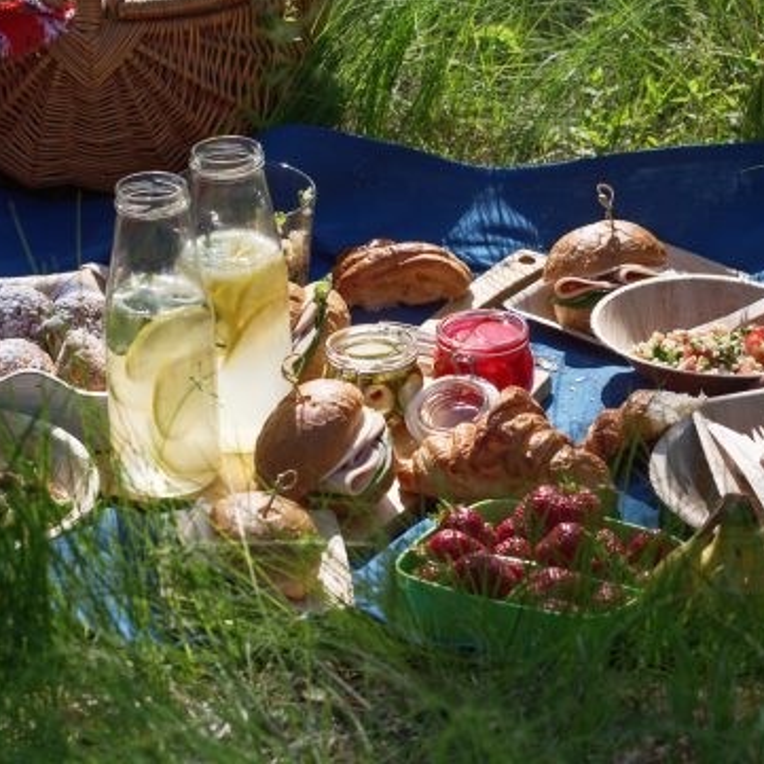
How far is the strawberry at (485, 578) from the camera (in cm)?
230.1
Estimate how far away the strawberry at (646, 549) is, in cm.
237.9
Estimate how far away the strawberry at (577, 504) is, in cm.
235.9
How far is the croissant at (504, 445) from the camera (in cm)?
258.4
